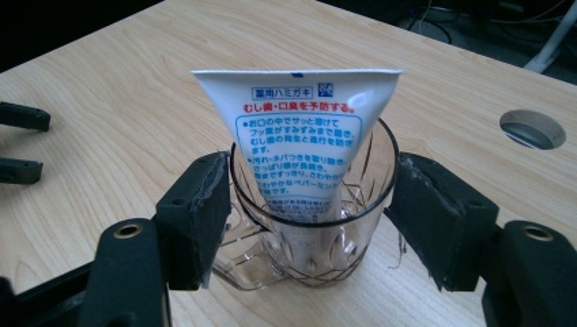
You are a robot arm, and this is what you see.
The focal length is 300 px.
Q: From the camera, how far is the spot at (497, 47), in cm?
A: 143 centimeters
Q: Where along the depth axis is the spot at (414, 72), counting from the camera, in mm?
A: 324 millimeters
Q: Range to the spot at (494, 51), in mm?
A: 1418 millimeters
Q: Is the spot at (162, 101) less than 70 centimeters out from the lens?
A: yes
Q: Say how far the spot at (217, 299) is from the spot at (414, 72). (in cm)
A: 30 centimeters
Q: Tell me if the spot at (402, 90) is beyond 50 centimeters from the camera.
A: no
